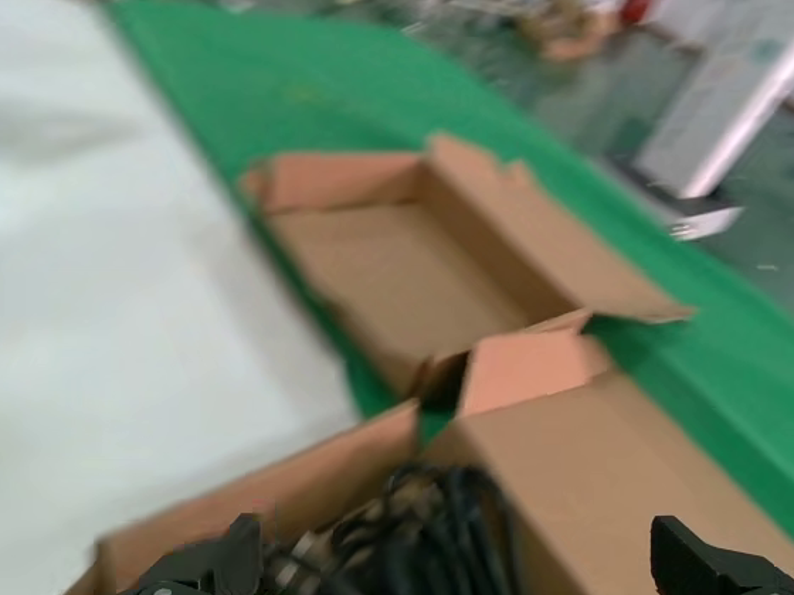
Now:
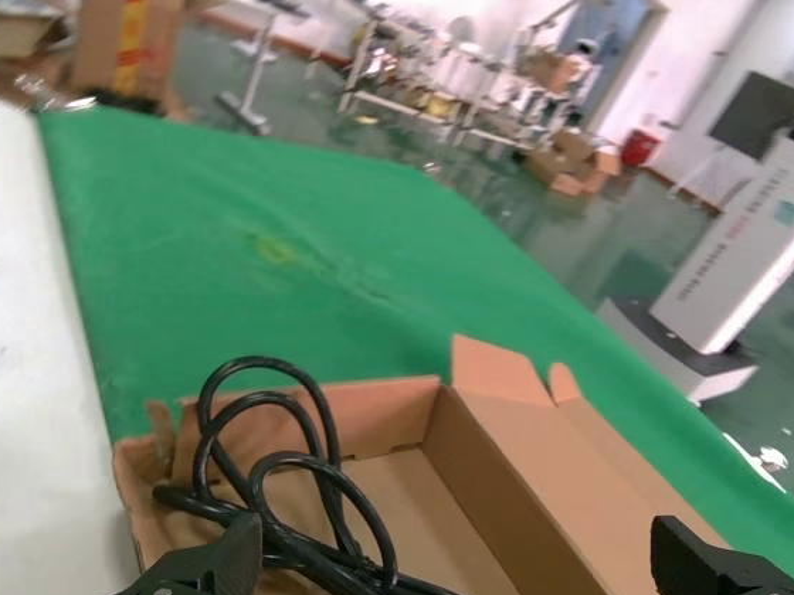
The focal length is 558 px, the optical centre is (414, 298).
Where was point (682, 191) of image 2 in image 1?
[687, 46]
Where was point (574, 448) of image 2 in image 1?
[522, 206]
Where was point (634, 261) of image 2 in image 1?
[631, 121]
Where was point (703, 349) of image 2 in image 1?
[688, 192]
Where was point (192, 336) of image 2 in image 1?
[257, 142]
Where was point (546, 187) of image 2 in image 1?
[541, 53]
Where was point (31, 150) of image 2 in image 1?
[109, 31]
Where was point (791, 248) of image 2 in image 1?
[770, 85]
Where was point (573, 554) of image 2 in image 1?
[506, 236]
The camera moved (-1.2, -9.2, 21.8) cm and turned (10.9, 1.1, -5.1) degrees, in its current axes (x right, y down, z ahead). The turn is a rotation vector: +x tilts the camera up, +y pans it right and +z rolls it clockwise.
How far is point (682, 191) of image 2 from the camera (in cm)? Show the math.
Same point in image 1: (687, 46)
Lens distortion: small
With the camera's turn undone = (687, 46) rotated by (-10.9, -1.1, 5.1) degrees = (673, 189)
Shift in x = 673 - 682 = -9 px, too small to triangulate
Estimated depth ≈ 605.9 cm
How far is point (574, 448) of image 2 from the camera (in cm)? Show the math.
Same point in image 1: (522, 206)
Lens distortion: small
With the camera's turn undone = (522, 206) rotated by (-10.9, -1.1, 5.1) degrees = (513, 322)
Shift in y = 322 - 448 = -126 px
Pixels from centre = 322 - 298 = 24 px
Depth = (focal length · move down - pixels from centre · move ahead) / shift = (558 · (-9.2) - 24 · 21.8) / (-126) = (-5133.6 - 523.2) / (-126) = -5656.8 / (-126) = 44.9 cm
